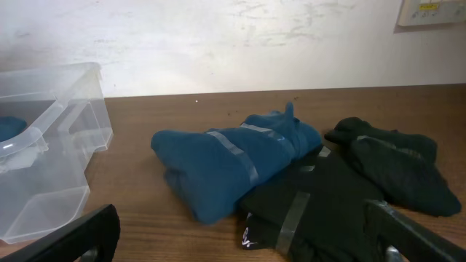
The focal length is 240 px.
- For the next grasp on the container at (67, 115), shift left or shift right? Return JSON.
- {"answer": "left"}
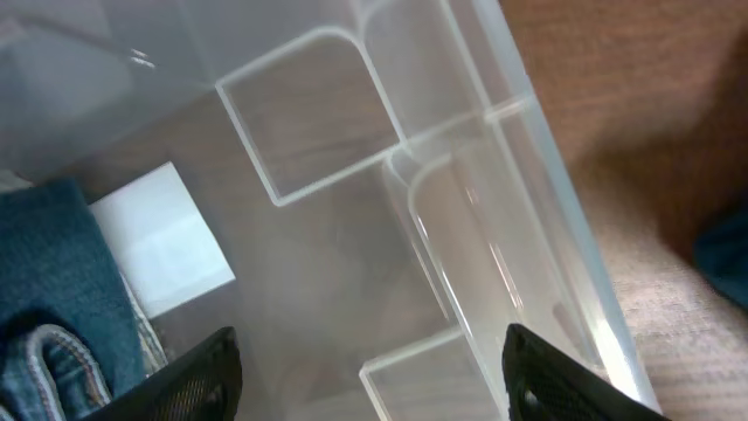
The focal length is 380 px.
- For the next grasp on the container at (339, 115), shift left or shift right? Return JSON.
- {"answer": "left"}
